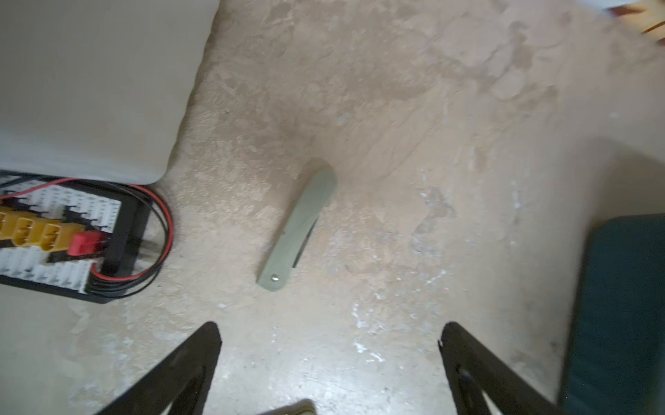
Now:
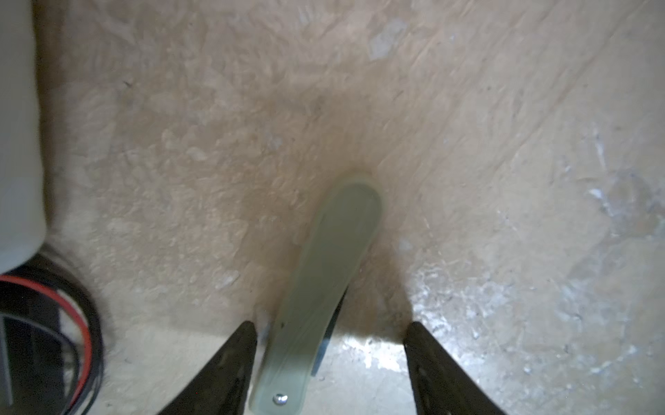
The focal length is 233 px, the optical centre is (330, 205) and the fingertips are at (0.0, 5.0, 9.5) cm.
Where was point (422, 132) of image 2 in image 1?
[355, 157]
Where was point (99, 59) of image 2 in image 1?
[215, 99]
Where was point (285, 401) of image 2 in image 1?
[277, 280]
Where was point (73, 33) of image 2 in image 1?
[206, 86]
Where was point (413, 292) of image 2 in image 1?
[347, 231]
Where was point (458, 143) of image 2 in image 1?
[369, 164]
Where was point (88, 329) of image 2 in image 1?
[166, 231]
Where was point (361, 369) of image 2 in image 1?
[318, 272]
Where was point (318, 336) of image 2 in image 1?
[298, 243]
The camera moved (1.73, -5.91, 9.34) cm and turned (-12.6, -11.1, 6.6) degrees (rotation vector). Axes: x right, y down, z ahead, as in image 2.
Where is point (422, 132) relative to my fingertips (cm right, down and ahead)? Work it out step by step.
Match in image 1: (355, 157)
Lens distortion: small, but non-square pixels can throw off triangulation
Depth by eye ≈ 8.5 cm
Right of the camera ≈ 3.3 cm
Down from the camera ≈ -2.5 cm
From the fingertips = (right, down, depth) − fingertips = (3.3, -2.5, 8.5) − (0.0, 5.0, 9.5) = (3.3, -7.5, -1.0) cm
Would the fingertips close on that exact spot? no
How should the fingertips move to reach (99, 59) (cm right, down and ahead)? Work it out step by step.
Match in image 1: (215, 99)
Lens distortion: small
Without the rotation = (215, 99) rotated by (12.6, 11.1, -6.6) degrees = (242, 54)
Disparity in x = 242 − 99 = 143 px
Pixels from centre = 242 − 330 = -88 px
Depth = (focal length × move right − pixels from centre × move ahead) ÷ disparity = (233 × 1.73 − (-88) × 9.34) ÷ 143 = (403.09 − (-821.92)) ÷ 143 = 1225.01 ÷ 143 = 8.6 cm
Right of the camera ≈ -8.6 cm
Down from the camera ≈ -5.0 cm
From the fingertips = (right, down, depth) − fingertips = (-8.6, -5.0, 8.6) − (0.0, 5.0, 9.5) = (-8.6, -10.0, -0.9) cm
Would the fingertips close on that exact spot? no
